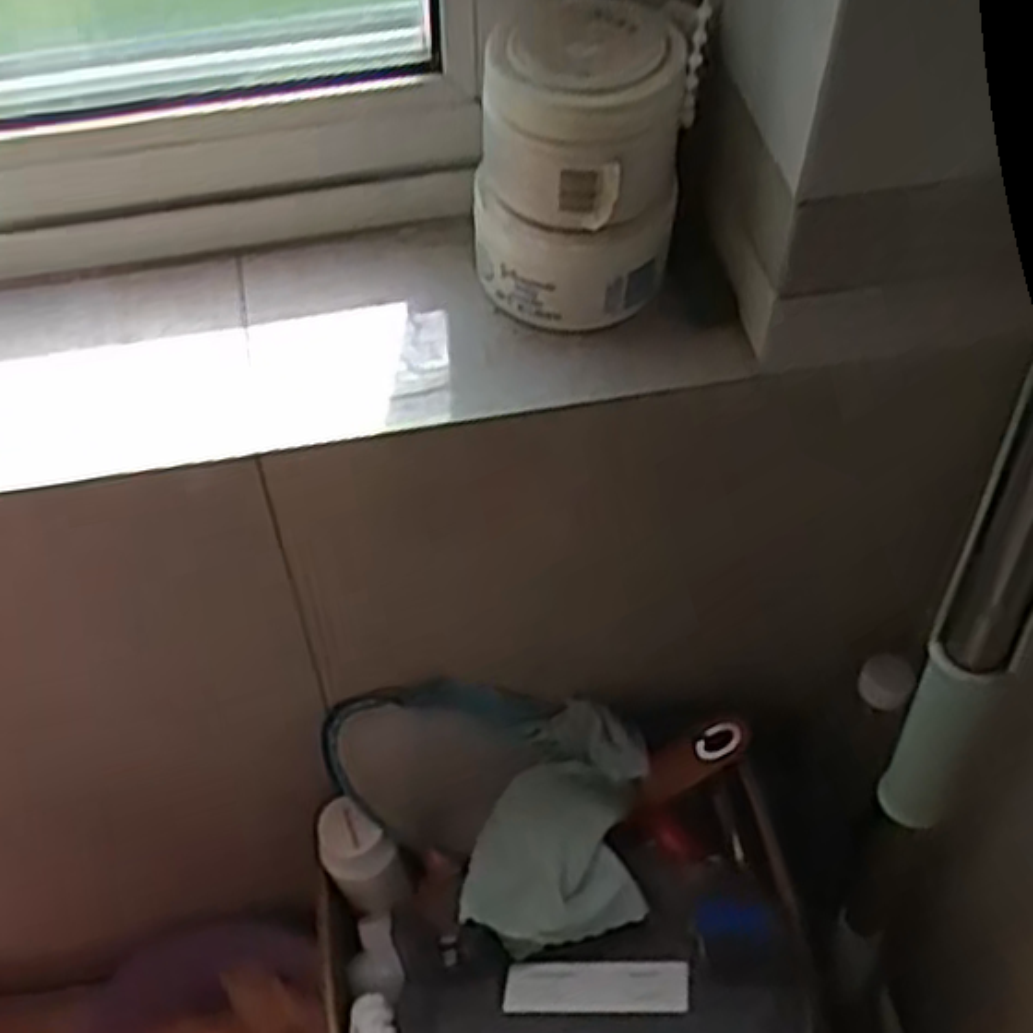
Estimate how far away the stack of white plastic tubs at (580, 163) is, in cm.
57.8
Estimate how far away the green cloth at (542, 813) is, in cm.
77.5
